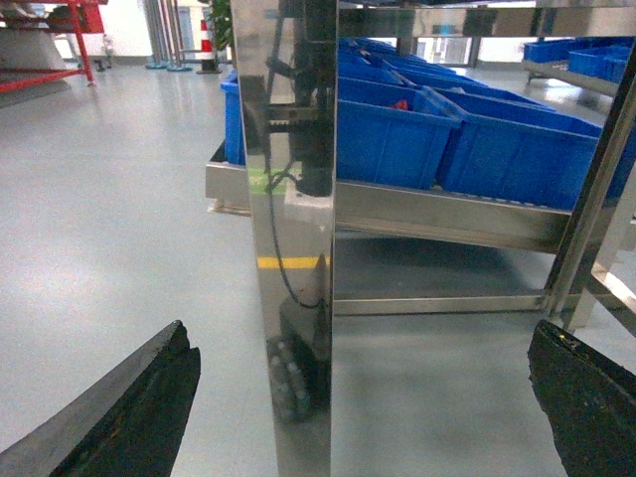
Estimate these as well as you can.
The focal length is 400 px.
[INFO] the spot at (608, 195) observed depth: 75.3 centimeters
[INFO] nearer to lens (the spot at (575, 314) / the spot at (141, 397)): the spot at (141, 397)
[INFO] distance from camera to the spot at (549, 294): 93.5 centimeters
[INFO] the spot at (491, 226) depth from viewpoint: 88.3 centimeters
